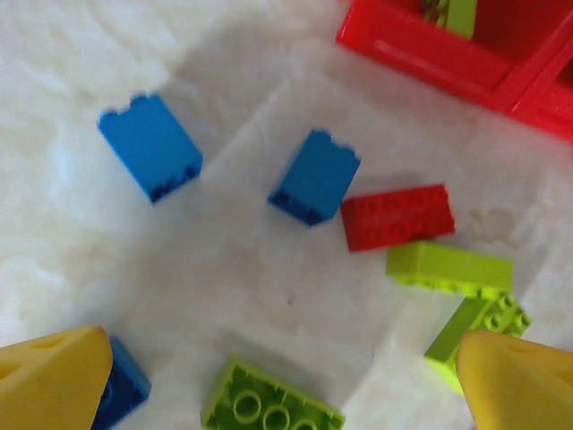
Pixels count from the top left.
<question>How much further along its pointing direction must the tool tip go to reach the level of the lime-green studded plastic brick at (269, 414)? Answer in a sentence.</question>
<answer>For the fingertips to be even with the lime-green studded plastic brick at (269, 414), the arm must advance 4.3 centimetres.</answer>
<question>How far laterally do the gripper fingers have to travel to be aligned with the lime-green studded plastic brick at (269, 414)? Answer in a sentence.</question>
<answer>The TCP must translate sideways to align with the lime-green studded plastic brick at (269, 414), by 0.6 centimetres to the left.</answer>
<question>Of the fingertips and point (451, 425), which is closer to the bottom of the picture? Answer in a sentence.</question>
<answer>Point (451, 425) is closer to the bottom edge than the fingertips.</answer>
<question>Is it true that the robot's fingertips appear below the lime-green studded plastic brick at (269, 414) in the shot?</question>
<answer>No.</answer>
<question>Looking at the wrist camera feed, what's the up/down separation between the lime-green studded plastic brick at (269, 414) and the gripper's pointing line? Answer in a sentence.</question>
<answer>The end-effector-frame vertical offset from the gripper line to the lime-green studded plastic brick at (269, 414) comes out to 9.0 centimetres down.</answer>
